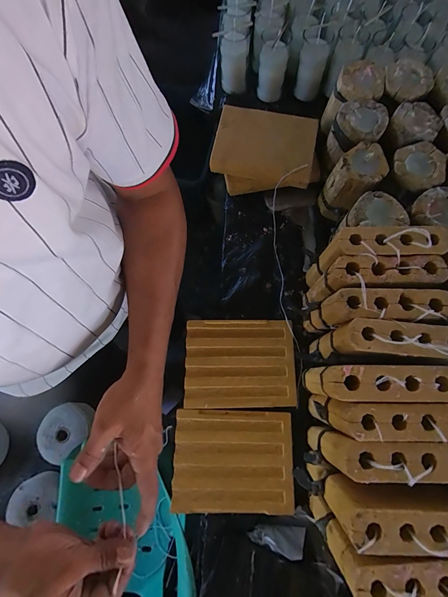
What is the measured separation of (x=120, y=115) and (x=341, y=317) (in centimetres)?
35.3

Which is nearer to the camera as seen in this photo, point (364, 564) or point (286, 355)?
point (364, 564)

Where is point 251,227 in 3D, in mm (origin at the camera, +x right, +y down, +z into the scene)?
(63, -159, 638)

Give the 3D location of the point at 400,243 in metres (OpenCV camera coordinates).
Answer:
(0.259, -0.082, 0.418)

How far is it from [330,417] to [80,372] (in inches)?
44.57

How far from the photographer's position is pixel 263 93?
671mm

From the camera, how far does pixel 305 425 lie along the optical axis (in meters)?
0.559

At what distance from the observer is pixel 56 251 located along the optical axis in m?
0.231

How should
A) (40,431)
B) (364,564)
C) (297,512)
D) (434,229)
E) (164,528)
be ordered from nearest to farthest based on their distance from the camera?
(364,564)
(434,229)
(297,512)
(164,528)
(40,431)

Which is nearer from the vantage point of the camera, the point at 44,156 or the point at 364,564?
the point at 44,156

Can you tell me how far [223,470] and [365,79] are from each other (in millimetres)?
772

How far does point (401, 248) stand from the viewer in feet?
1.370

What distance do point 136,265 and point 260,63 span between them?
0.577m

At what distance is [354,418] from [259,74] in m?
0.719

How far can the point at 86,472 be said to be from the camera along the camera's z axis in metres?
0.315

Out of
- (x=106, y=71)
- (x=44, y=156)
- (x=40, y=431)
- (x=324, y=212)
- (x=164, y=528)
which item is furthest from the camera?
(x=40, y=431)

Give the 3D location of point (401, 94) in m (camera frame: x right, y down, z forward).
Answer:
(0.344, -0.397, 0.537)

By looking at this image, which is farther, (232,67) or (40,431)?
(40,431)

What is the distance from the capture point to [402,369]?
37.6 centimetres

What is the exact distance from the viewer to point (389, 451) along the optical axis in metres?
0.358

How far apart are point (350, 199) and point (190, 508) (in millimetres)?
617

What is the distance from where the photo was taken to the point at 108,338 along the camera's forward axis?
534 millimetres

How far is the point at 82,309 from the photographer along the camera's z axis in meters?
0.316
